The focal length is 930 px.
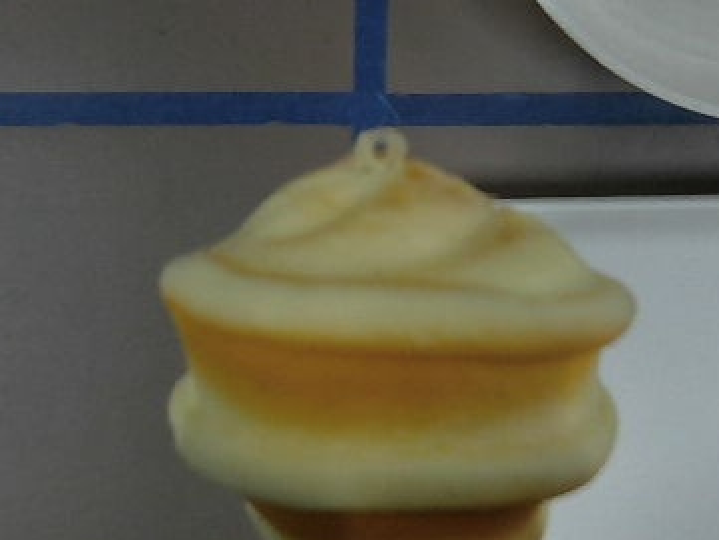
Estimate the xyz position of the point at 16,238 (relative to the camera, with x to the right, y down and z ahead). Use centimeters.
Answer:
(-10.6, -1.0, 28.2)

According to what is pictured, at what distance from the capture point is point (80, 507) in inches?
12.54

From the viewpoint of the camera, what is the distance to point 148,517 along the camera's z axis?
322 mm

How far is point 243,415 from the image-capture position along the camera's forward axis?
136 millimetres

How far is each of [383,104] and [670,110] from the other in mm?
88

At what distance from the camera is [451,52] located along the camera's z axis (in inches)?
10.81

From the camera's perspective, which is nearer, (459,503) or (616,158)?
(459,503)

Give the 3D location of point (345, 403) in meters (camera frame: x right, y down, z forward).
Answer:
(-0.002, 0.019, 0.133)

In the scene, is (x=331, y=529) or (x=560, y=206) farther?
(x=560, y=206)

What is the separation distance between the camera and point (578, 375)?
14.6 cm

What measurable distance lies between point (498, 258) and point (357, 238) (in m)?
0.022

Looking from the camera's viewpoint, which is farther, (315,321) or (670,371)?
(670,371)

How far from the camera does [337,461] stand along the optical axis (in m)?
0.132

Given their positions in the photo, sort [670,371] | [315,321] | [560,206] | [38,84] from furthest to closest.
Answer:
[670,371]
[560,206]
[38,84]
[315,321]

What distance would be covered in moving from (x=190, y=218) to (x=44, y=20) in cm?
7.2

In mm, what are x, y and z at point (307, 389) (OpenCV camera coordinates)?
(-7, 17, 133)

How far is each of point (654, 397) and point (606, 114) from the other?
99 millimetres

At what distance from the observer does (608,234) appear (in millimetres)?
298

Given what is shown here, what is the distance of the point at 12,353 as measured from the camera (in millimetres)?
296

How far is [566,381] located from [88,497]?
8.72 inches

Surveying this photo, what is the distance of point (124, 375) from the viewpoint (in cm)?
30.2

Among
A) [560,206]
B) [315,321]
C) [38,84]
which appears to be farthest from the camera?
[560,206]

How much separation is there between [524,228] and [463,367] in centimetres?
2.8
